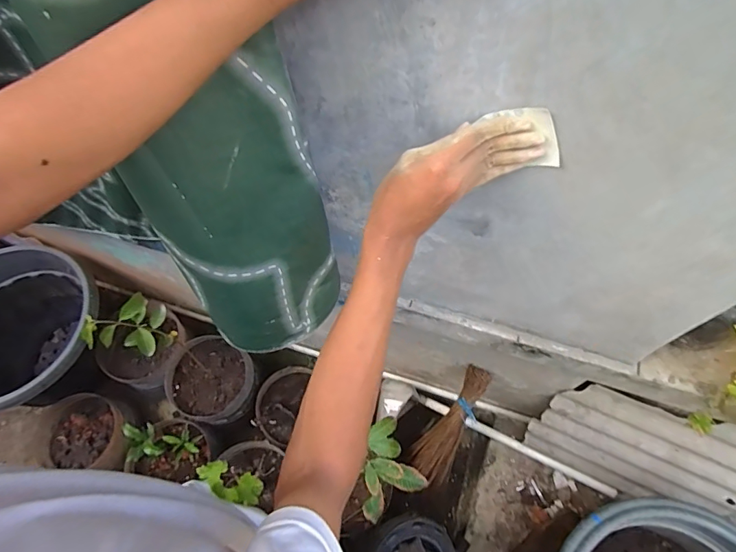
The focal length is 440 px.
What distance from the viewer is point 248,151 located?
449mm

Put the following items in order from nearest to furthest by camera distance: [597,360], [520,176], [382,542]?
[520,176] → [597,360] → [382,542]

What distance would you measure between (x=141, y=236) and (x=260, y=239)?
55.6 cm

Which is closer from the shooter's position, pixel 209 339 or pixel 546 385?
pixel 546 385

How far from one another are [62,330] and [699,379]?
200.7 centimetres

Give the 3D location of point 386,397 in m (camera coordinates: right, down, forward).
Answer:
(0.056, 0.369, 1.339)

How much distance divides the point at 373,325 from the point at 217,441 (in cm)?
109.7

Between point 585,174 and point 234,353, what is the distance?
3.900 feet

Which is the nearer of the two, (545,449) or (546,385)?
(546,385)

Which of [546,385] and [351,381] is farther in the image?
[546,385]

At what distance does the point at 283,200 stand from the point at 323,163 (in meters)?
0.081

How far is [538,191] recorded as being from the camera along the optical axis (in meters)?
0.473

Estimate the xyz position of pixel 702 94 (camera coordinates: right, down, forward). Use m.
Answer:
(0.246, -0.133, 0.322)

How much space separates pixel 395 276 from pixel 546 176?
18.4 cm

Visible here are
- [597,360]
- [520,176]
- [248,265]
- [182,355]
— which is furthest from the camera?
[182,355]

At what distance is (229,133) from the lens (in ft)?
1.396

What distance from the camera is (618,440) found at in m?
1.089

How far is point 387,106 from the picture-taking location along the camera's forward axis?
0.444 meters

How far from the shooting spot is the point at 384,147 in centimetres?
50.3

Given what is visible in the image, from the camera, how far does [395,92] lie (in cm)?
42.7

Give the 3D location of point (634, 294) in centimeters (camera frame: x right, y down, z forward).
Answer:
(34.8, 2.4, 57.5)

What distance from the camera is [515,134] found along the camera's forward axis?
1.332 feet

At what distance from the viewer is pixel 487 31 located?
342mm
